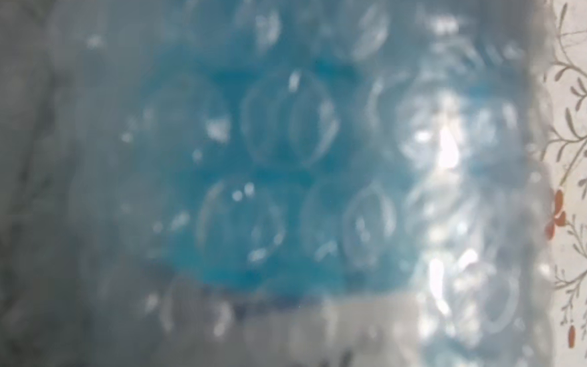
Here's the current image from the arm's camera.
**dist pixel <582, 203> to pixel <550, 252>? Use mm.**
It comes to 28 millimetres.

**nearer the camera? pixel <36, 78> or pixel <568, 233>**
Pixel <36, 78> is closer.

**Estimate the distance between the camera and pixel <550, 252>. Use mm.**
The depth is 166 millimetres.

**Is the distance from the camera to pixel <582, 203> smaller than the distance from the camera to pixel <34, 113>?**
no

**Check: pixel <23, 341> nearer than 40 millimetres to camera?**
no

**I want to know how far pixel <62, 273> is from the camera. Use mm.**
89 millimetres, roughly.

**Next, the distance between pixel <34, 113> and pixel <36, 78>. Use mm.**
Around 6 millimetres, point to point.

